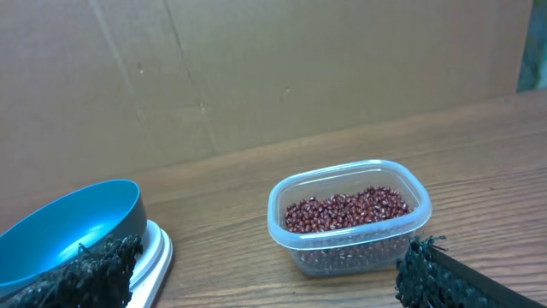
Query: What's the lateral misalignment of the blue bowl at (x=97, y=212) relative to the jaws? Give it in centimetres.
Result: Left by 25.2 centimetres.
Query: What's the lateral misalignment of the white scale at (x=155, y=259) relative to the jaws? Give it in centimetres.
Result: Left by 14.3 centimetres.
Query: Along the gripper's pointing direction, how far is the fingertip plane from the white scale? Give it in centimetres.
Result: About 17.9 centimetres.
Query: Would the hand remain short of the blue bowl following a 60 centimetres forward move along its axis?
Result: No.
